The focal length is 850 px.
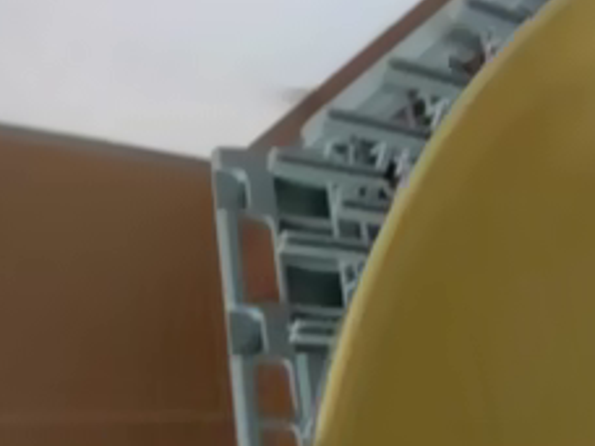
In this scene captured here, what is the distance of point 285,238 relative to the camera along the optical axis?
21.49 inches

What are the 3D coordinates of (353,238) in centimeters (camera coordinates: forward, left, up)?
(54.8, -3.6, -1.0)

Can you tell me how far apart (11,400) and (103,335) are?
8.2 cm

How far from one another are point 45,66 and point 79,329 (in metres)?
0.19

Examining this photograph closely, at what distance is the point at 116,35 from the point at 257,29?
0.09m

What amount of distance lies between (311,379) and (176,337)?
162 mm

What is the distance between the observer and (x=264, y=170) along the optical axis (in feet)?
1.86

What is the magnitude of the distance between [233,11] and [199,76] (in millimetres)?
73

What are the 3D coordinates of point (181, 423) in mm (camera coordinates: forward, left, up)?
(625, 86, -149)

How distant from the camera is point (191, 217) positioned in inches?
27.55

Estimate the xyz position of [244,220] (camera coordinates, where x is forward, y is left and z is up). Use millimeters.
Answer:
(554, 35, 1)

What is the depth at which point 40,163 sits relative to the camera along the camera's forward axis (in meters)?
0.63

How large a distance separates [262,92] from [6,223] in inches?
8.05

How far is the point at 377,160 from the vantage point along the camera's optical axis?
1.741ft

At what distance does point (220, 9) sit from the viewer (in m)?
0.53

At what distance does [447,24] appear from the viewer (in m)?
0.47

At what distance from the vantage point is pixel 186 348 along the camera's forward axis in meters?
0.65

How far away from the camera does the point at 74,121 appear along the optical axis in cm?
62.1
